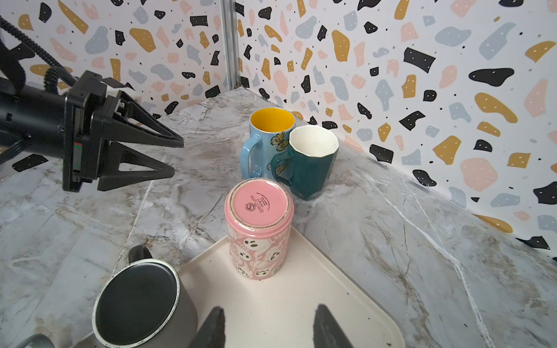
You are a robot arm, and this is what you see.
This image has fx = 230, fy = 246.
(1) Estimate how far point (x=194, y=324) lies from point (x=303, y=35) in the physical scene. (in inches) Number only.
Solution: 23.4
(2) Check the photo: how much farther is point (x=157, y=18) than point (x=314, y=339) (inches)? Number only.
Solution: 19.5
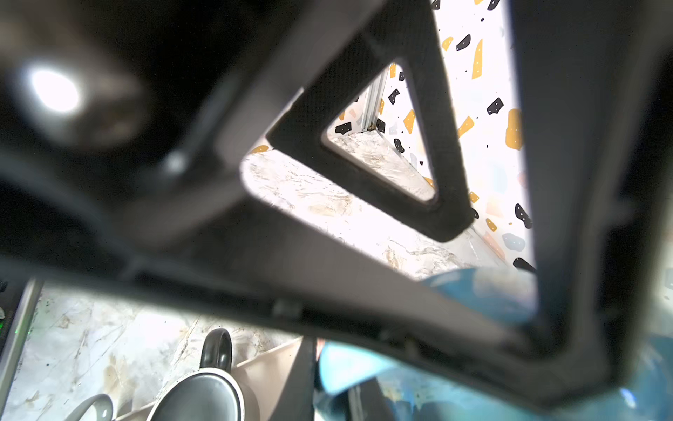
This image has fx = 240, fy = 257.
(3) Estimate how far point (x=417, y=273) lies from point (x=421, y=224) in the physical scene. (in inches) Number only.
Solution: 14.2
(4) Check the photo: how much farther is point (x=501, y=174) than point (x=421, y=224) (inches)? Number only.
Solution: 13.7
